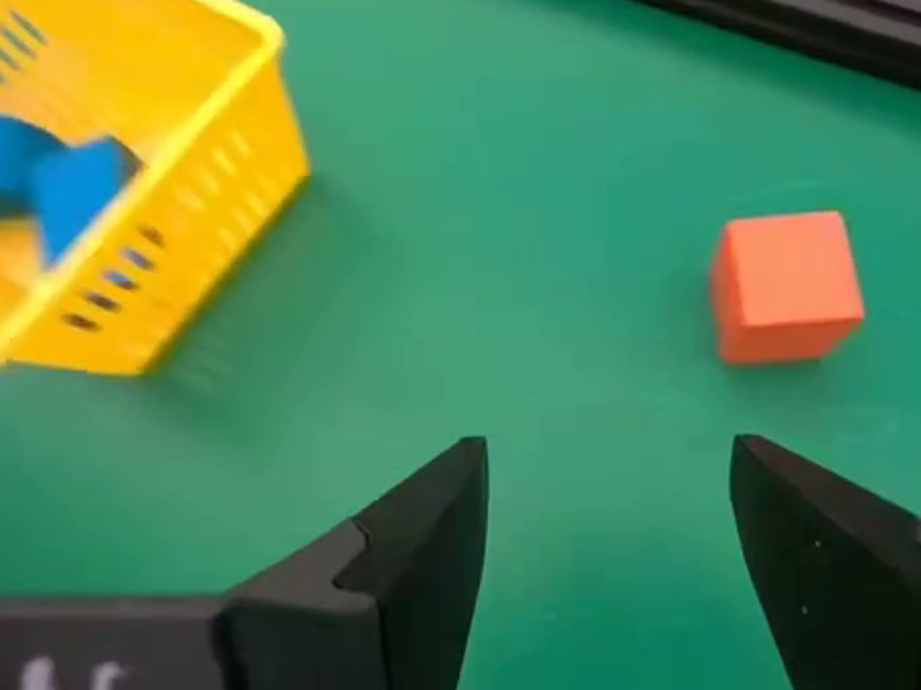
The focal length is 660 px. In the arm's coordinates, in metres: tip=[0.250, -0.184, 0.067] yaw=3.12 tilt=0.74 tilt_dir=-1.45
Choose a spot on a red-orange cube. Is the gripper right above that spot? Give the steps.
Red-orange cube: pixel (784, 284)
Where the gripper would land: (617, 518)
Gap right in the picture ≈ 0.045 m
Gap up in the picture ≈ 0.053 m
Picture right, in the arm's axes = (cos(yaw), sin(yaw)) = (cos(3.12), sin(3.12)) = (-1.000, 0.022)
Picture up, in the arm's axes = (-sin(yaw), cos(yaw)) = (-0.022, -1.000)
Move = gap right × picture right + gap up × picture up = 0.045 × (-1.000, 0.022) + 0.053 × (-0.022, -1.000) = (-0.046, -0.052) m
Target = tip + move = (0.250, -0.184) + (-0.046, -0.052) = (0.204, -0.236) m
Distance to move = √((-0.046)² + (-0.052)²) = 0.069 m
Lined up (within 0.02 m)? 0.069 ≥ 0.02, so no
